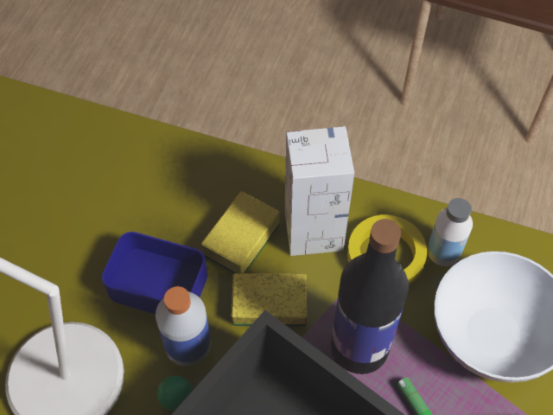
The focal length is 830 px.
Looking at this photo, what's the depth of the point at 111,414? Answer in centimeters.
103.0
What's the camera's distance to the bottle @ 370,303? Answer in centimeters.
89.0
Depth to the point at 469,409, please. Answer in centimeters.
103.3
